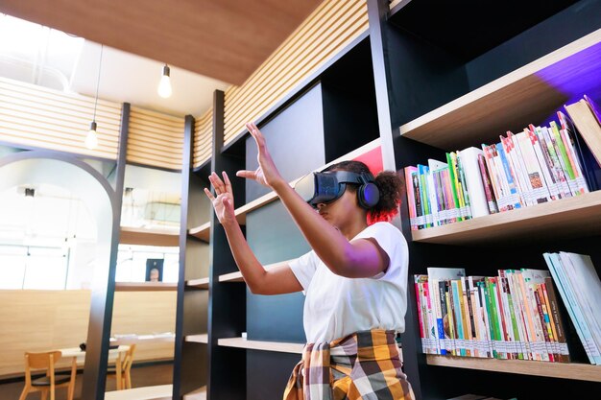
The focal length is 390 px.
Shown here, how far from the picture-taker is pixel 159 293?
7637mm

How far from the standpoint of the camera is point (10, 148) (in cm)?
365

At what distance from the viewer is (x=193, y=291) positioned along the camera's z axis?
13.2 ft

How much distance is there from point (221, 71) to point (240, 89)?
0.51m

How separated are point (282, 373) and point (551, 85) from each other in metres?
2.11

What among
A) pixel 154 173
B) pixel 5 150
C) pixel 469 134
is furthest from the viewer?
pixel 154 173

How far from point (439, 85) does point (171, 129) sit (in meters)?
3.26

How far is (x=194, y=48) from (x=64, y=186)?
8.72 ft

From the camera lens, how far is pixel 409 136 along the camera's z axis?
5.79ft

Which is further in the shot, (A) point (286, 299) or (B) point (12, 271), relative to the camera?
(B) point (12, 271)

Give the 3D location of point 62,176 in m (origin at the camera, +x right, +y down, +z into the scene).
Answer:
(-2.48, -0.25, 4.08)

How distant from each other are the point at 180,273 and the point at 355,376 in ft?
10.6

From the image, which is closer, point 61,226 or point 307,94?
point 307,94

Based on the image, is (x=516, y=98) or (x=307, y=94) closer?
(x=516, y=98)

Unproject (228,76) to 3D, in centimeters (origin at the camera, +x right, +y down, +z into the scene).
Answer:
(-56, -97, 305)

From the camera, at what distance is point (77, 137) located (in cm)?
391

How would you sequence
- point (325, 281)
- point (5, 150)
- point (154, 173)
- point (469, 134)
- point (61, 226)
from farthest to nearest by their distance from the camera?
point (61, 226)
point (154, 173)
point (5, 150)
point (469, 134)
point (325, 281)

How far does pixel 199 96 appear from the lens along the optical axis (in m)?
4.04

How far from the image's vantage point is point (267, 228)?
279cm

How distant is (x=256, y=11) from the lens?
2.32m

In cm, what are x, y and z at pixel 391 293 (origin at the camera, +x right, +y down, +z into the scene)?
(27, 28, 117)

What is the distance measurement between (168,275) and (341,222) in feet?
43.3

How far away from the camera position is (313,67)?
8.03 feet
